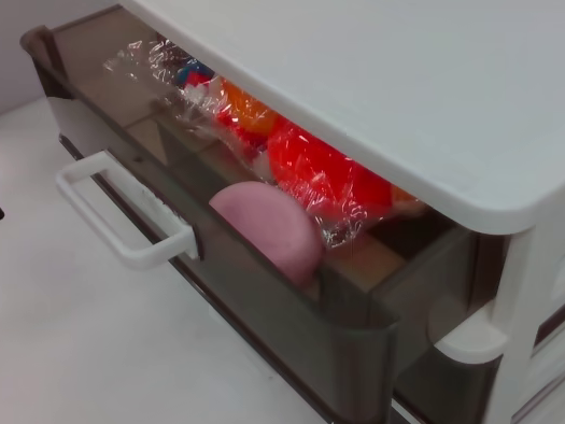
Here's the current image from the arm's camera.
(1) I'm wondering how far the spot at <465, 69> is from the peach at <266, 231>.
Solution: ~13.2 centimetres
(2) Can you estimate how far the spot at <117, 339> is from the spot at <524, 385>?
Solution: ~34.9 centimetres
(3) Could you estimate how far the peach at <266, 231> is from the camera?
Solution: ~35.7 centimetres
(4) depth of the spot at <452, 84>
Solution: ~33.9 centimetres
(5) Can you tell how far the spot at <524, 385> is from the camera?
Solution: ~39.4 centimetres
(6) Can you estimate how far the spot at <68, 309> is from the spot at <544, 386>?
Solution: ~41.4 centimetres
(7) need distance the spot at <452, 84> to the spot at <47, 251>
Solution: ~48.3 centimetres
